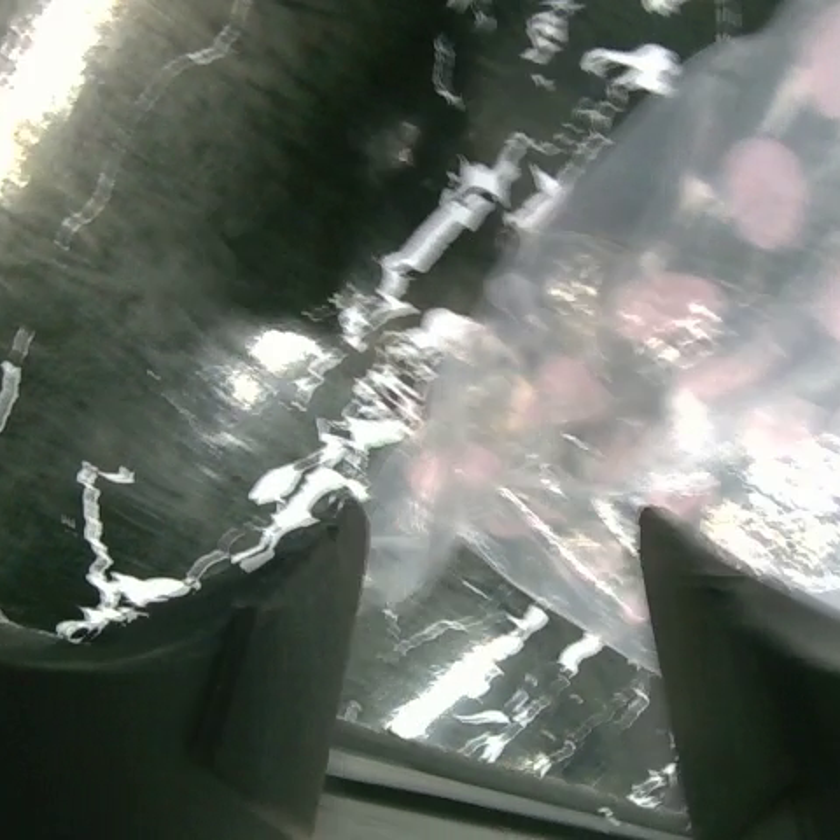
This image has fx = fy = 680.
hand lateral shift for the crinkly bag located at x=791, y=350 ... right: 9 centimeters
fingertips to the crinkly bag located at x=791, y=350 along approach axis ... 8 centimeters
